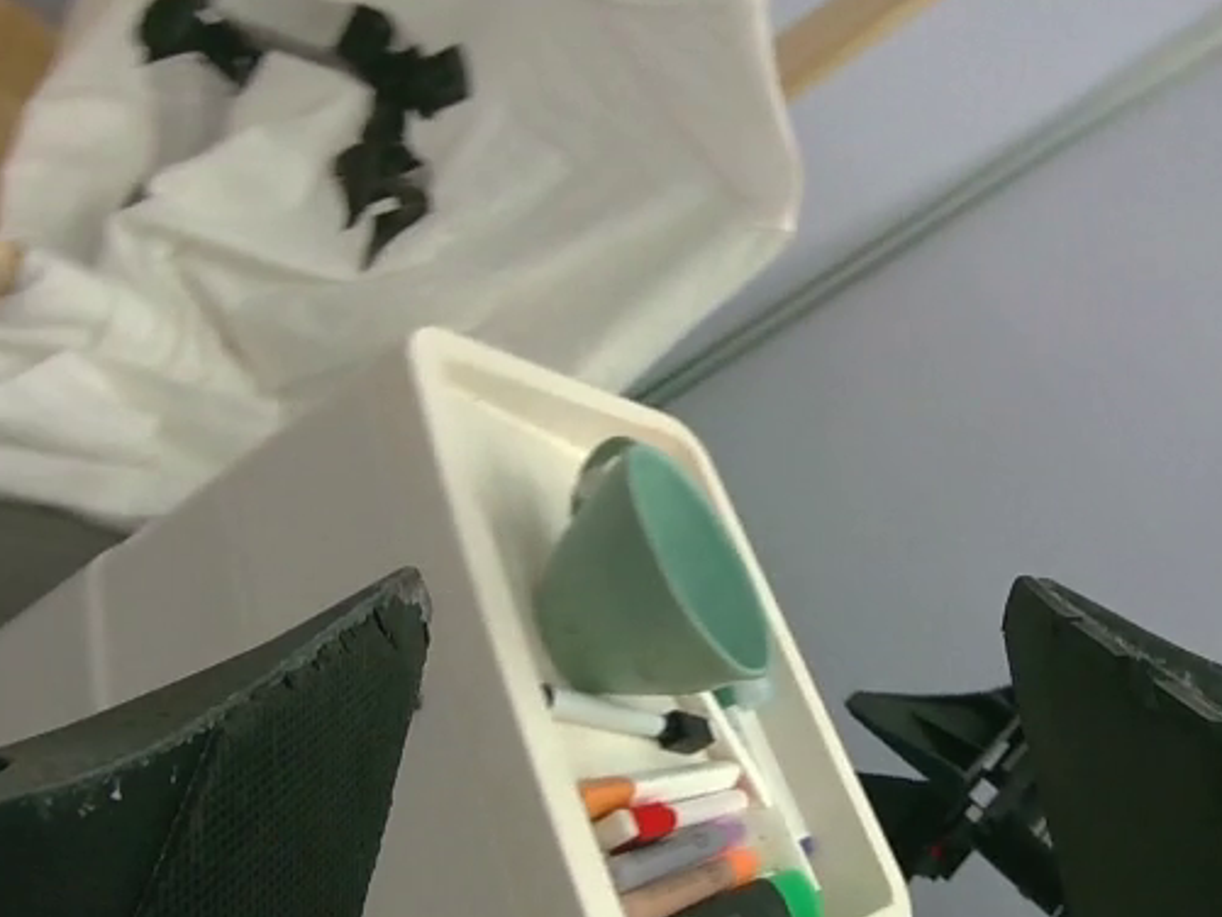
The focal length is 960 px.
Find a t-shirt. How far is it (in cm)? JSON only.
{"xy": [608, 171], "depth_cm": 53.1}
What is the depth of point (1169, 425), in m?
0.95
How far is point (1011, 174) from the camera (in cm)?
109.3
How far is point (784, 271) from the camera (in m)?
1.12
